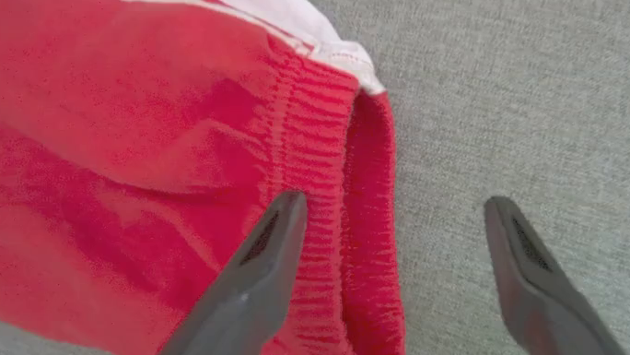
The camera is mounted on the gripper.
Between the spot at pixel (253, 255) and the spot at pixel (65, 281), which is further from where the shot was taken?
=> The farther one is the spot at pixel (65, 281).
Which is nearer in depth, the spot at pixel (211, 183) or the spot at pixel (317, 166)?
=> The spot at pixel (317, 166) is the nearer one.
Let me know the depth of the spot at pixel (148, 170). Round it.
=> Depth: 15 cm.
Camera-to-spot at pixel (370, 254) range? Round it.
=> The depth is 14 cm.
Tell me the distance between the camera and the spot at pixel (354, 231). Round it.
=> About 14 cm.
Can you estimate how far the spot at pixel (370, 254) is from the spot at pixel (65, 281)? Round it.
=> Estimated: 11 cm.
